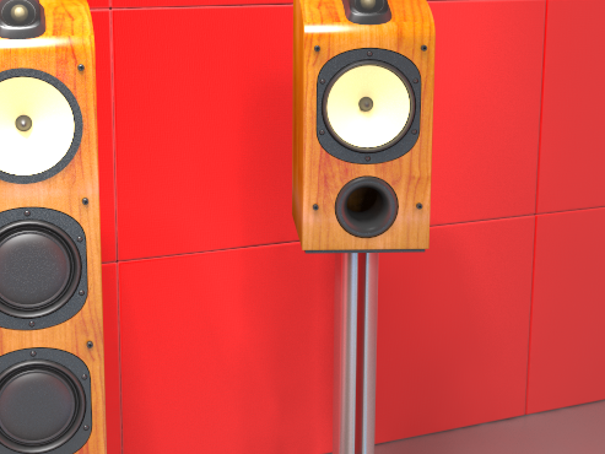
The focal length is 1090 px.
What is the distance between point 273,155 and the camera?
224cm

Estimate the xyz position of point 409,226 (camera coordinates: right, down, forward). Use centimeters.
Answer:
(17, 0, 174)

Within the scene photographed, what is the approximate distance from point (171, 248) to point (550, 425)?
3.44 feet

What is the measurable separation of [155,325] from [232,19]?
641 mm

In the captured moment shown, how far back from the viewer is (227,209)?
7.32ft

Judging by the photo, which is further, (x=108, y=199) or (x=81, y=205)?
(x=108, y=199)

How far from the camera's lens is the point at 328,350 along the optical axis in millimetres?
2412

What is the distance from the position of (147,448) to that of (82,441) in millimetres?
670

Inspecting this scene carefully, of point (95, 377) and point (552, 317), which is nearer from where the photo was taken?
point (95, 377)

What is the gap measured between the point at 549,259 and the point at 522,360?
250 mm

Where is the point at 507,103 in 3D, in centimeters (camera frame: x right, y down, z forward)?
(46, -28, 246)

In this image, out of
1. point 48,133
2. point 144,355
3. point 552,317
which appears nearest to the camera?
point 48,133

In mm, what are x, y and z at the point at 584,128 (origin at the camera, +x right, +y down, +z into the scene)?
(658, -232, 2563)

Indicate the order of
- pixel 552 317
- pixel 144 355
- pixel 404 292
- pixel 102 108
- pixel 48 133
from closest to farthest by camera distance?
pixel 48 133 < pixel 102 108 < pixel 144 355 < pixel 404 292 < pixel 552 317

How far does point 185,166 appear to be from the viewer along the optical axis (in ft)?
7.12

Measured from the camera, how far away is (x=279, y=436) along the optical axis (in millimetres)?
2412

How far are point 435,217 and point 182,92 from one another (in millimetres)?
667

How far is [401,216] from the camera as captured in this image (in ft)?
5.69

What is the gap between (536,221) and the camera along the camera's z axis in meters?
2.57

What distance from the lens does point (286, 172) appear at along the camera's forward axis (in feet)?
7.44

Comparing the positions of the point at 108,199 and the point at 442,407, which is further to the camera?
the point at 442,407

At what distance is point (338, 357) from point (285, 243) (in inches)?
18.5

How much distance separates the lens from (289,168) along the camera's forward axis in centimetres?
227
